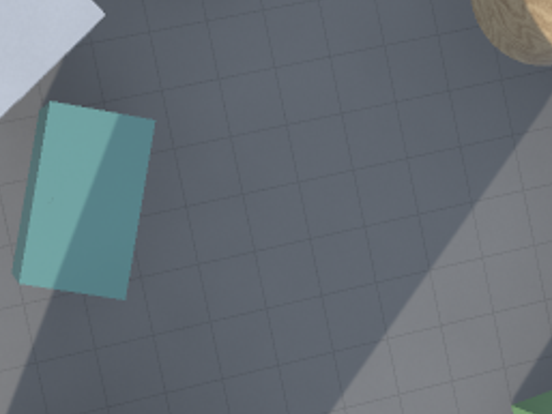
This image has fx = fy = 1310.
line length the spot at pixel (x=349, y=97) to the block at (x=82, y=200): 7.4 centimeters
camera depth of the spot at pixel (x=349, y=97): 29.5 centimeters
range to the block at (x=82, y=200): 25.0 centimeters
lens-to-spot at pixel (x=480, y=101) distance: 30.3 centimeters
